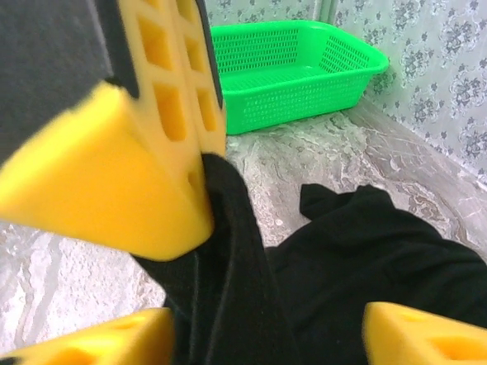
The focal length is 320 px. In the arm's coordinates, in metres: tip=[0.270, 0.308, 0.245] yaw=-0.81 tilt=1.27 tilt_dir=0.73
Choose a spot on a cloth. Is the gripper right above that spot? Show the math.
Cloth: pixel (253, 338)
Spot straight below the gripper: (268, 320)
Offset right in the picture ≈ -0.005 m
Offset up in the picture ≈ -0.013 m
Picture right, in the arm's axes = (cos(yaw), sin(yaw)) = (cos(-0.81), sin(-0.81)) = (0.689, -0.724)
Picture up, in the arm's axes = (-sin(yaw), cos(yaw)) = (0.724, 0.689)
Move = offset right * picture right + offset up * picture up = -0.005 * (0.689, -0.724) + (-0.013) * (0.724, 0.689) = (-0.013, -0.005) m
Target = tip + move = (0.270, 0.308) + (-0.013, -0.005) = (0.257, 0.303) m
Distance to move = sqrt((-0.013)^2 + (-0.005)^2) = 0.014 m
Lined up (within 0.02 m)? 0.014 < 0.02, so yes
